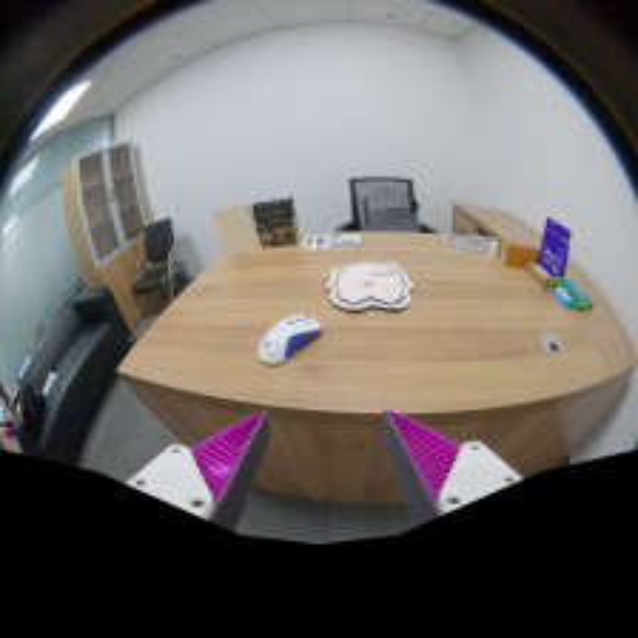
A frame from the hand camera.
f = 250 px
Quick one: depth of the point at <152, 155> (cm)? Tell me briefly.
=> I'd estimate 158.4 centimetres.
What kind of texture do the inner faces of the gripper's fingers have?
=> They are covered in ridges that look like parallel lines.
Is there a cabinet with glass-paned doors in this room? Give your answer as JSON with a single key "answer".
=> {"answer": "yes"}
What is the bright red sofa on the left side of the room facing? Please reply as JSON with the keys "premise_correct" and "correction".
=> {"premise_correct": false, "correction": "The sofa on the left is dark, close to black, not bright red."}
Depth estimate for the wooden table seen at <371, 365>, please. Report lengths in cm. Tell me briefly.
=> That's 28.3 centimetres.
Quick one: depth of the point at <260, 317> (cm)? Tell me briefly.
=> The depth is 39.0 centimetres.
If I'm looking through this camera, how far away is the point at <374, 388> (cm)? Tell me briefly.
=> 25.7 centimetres or so.
